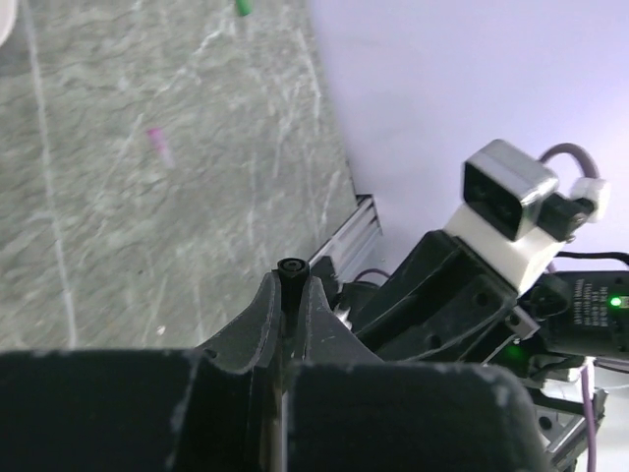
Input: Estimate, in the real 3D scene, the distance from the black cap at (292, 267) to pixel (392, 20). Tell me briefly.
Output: ~56.4 centimeters
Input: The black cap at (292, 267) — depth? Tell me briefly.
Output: That's 13.9 centimeters.
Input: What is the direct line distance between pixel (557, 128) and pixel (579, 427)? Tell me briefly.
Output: Looks like 43.5 centimeters.
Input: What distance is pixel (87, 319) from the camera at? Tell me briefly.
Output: Around 32.2 centimeters.
